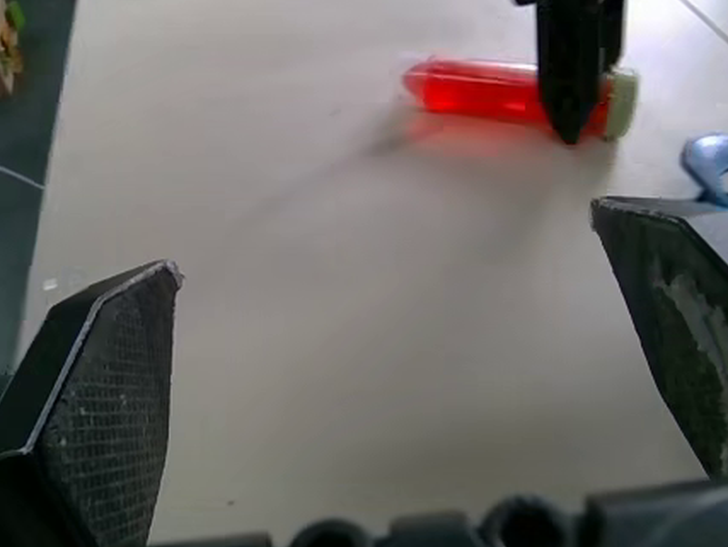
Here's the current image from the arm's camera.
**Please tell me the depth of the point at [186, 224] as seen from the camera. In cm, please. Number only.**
28.6

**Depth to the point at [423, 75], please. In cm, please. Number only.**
32.2

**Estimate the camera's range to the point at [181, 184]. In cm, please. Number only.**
30.1

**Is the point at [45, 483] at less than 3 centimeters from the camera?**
No.

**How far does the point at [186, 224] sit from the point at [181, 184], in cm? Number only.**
2.5

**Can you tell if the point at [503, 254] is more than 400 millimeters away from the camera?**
No.

